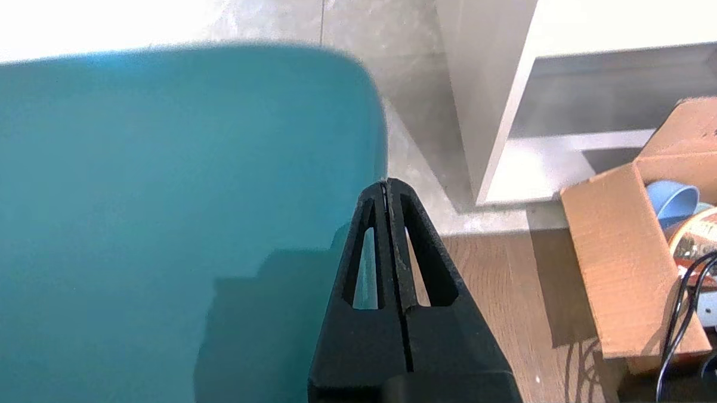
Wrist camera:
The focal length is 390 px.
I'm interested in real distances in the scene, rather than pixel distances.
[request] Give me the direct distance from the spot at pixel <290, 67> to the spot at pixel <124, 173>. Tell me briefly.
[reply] Around 0.110 meters, point to point.
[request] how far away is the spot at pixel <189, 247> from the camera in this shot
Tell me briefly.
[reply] 0.180 meters.
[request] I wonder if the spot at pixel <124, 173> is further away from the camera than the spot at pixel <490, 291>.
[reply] nope
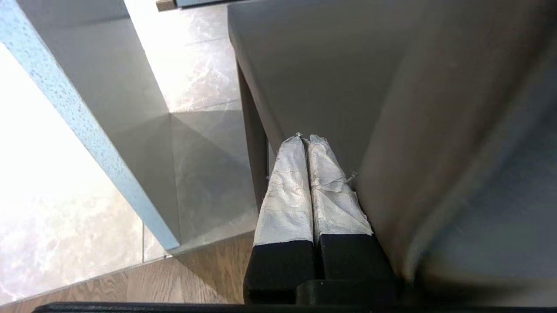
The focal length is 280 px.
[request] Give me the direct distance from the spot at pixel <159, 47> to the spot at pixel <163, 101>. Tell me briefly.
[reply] Around 0.672 meters, point to point.
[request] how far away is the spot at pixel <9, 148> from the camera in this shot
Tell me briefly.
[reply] 1.069 meters.
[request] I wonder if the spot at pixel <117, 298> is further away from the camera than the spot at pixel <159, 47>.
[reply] nope
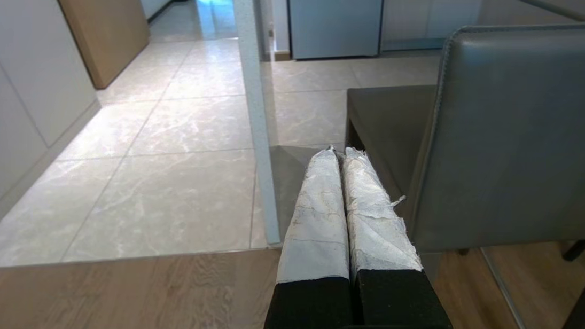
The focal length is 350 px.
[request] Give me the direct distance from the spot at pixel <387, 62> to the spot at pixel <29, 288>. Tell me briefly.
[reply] Around 2.318 meters, point to point.
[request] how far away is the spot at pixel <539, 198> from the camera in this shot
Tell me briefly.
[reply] 0.378 meters.
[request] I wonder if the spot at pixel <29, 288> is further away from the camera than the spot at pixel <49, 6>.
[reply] nope
